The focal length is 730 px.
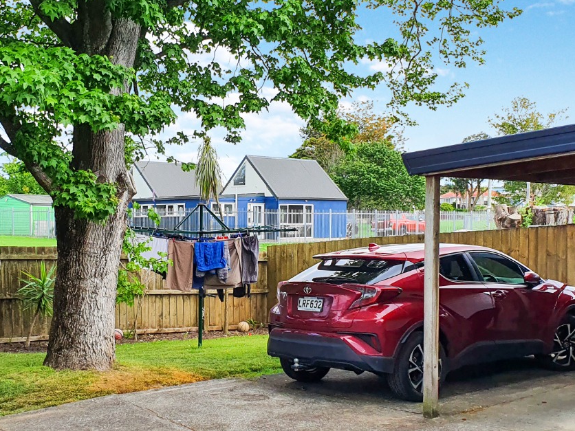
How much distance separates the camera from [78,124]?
815 cm

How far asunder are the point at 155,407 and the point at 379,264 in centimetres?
282

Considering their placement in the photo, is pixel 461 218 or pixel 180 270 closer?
pixel 180 270

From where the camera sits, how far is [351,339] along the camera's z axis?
7.31m

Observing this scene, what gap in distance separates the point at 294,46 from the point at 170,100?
1797 mm

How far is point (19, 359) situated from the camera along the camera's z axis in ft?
31.4

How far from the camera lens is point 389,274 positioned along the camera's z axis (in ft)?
25.3

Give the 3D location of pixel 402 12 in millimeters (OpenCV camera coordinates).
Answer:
(2412, -4262, 15839)

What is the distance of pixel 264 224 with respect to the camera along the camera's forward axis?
1722 inches

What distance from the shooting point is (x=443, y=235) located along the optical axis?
11608mm

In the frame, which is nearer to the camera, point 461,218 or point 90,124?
point 90,124

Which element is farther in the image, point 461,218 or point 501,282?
point 461,218

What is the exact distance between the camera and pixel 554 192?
162ft

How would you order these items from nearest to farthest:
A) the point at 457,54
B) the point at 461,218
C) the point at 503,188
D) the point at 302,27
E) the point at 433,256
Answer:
1. the point at 433,256
2. the point at 302,27
3. the point at 457,54
4. the point at 461,218
5. the point at 503,188

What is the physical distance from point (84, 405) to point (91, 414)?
1.40 ft

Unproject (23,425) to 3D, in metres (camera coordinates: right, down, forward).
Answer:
(-2.43, 1.93, 6.45)

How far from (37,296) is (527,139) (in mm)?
8320

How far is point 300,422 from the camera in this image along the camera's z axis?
6.73 metres

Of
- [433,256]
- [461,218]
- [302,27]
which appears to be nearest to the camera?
[433,256]

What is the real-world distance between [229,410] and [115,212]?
9.20ft

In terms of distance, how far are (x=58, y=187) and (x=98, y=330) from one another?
1.84 m

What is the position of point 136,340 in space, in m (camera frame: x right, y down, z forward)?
(-2.79, 2.31, 13.19)

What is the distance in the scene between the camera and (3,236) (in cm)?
4922
